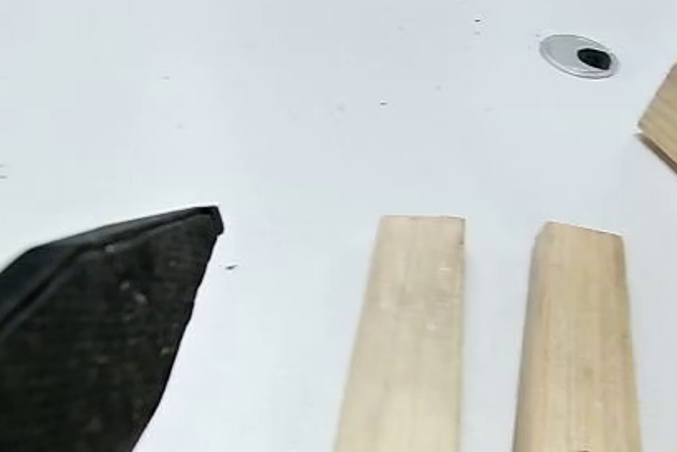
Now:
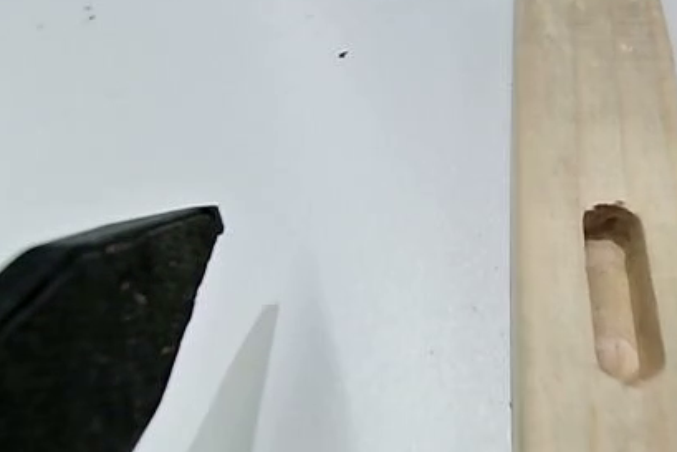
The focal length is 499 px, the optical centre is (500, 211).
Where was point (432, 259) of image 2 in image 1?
out of view
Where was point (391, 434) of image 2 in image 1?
out of view
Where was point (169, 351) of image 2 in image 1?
on the gripper
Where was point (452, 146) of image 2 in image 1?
[310, 355]
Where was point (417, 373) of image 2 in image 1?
out of view
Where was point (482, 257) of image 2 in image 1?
out of view
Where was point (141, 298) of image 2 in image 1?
on the gripper
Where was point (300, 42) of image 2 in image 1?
hidden
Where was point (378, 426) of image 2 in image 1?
out of view
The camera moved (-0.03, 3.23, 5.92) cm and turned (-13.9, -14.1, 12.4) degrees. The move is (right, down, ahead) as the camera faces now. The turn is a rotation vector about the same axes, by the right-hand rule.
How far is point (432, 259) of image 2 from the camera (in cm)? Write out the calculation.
In image 1: out of view, so can't triangulate
Estimated depth ≈ 12.3 cm
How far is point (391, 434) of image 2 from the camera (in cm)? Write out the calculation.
In image 1: out of view, so can't triangulate
Estimated depth ≈ 10.3 cm
